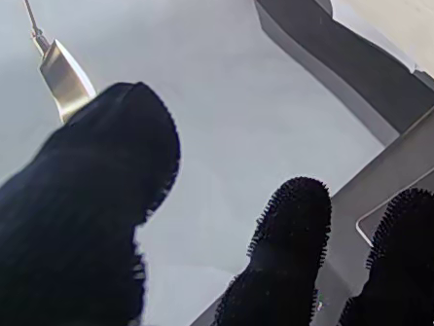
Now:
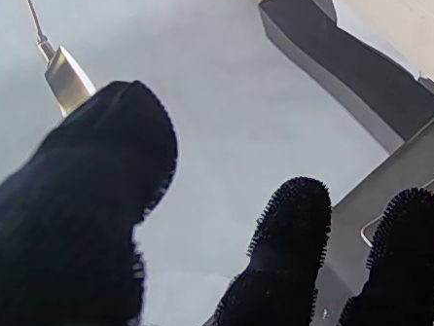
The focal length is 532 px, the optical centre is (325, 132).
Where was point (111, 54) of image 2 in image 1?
[106, 46]
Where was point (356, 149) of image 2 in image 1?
[351, 141]
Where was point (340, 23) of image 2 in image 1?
[335, 16]
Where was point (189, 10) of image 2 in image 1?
[184, 3]
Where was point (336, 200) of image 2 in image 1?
[334, 198]
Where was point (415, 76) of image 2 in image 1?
[411, 69]
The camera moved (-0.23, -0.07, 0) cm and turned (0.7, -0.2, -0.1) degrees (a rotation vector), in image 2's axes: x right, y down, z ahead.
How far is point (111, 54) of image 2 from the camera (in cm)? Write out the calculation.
Same point in image 1: (106, 46)
Lens distortion: small
Corrected for the turn = (106, 46) rotated by (-0.7, 0.2, 0.1) degrees = (109, 52)
Shift in x = 109 − 111 = -2 px, too small to triangulate
Depth ≈ 81.9 cm
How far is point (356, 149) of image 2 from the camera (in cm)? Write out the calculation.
Same point in image 1: (351, 141)
Lens distortion: small
Corrected for the turn = (351, 141) rotated by (-0.7, 0.2, 0.1) degrees = (353, 148)
Shift in x = 353 − 356 = -3 px, too small to triangulate
Depth ≈ 60.3 cm
